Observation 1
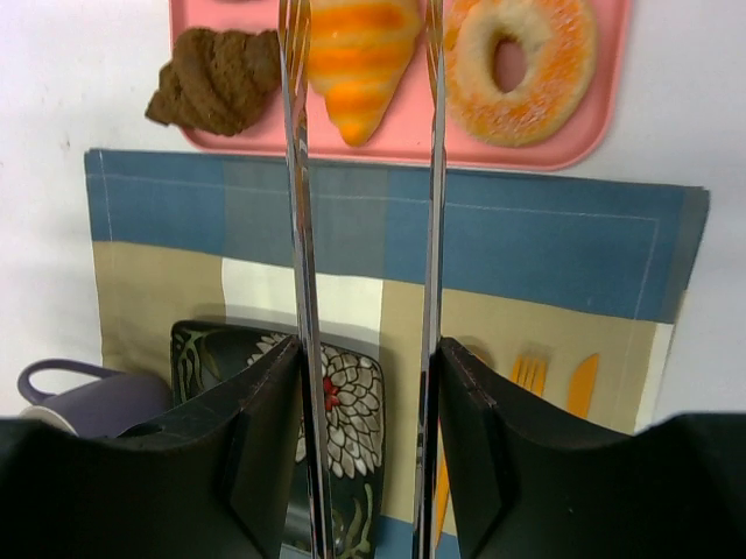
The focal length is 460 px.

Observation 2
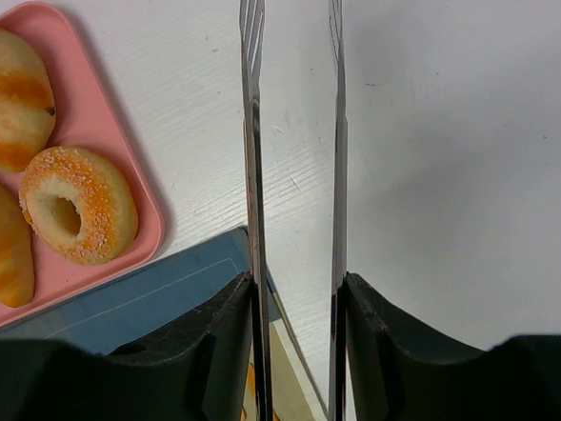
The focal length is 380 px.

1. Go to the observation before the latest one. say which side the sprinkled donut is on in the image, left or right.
right
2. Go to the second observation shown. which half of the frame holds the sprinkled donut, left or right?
left
